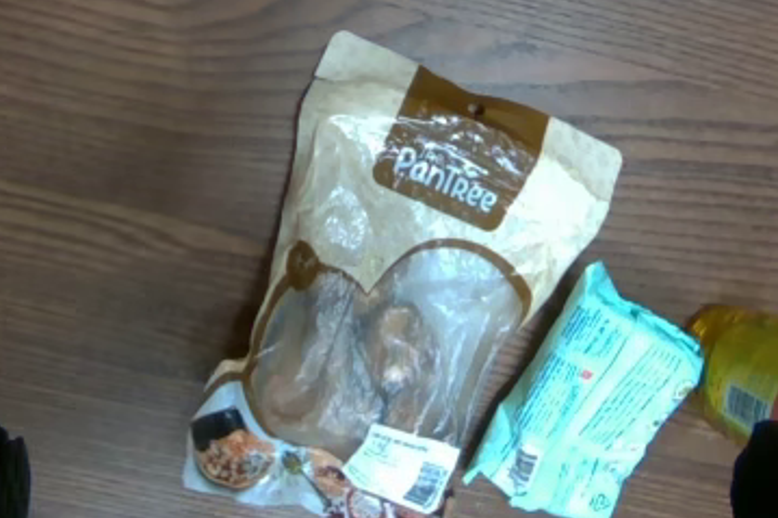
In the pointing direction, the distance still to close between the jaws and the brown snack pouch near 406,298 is 21 centimetres.
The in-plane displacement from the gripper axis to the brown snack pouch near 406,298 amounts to 2 centimetres right and 11 centimetres down.
